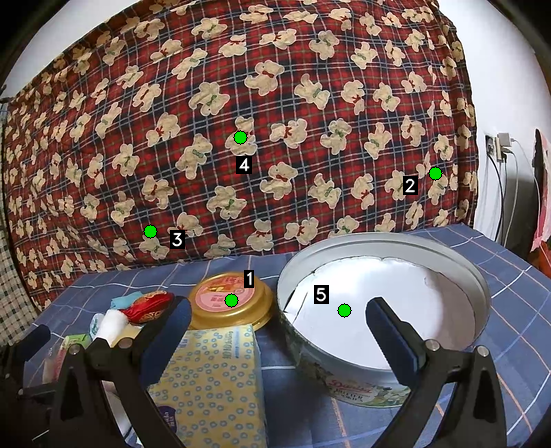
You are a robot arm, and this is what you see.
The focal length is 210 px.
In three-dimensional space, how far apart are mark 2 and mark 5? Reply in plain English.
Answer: Mark 2 and mark 5 are 17.9 inches apart.
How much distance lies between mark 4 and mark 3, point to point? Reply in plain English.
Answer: From mark 4 to mark 3 it is 10.8 inches.
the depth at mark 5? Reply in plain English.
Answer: By my estimate, mark 5 is 10.0 inches from the camera.
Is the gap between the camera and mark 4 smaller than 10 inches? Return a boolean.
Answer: False
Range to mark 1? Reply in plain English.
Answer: The distance from the camera to mark 1 is 9.3 inches.
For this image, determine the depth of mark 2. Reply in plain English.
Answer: The distance from the camera to mark 2 comes out to 16.8 inches.
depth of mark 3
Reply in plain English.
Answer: From where the picture was taken, mark 3 is about 15.9 inches away.
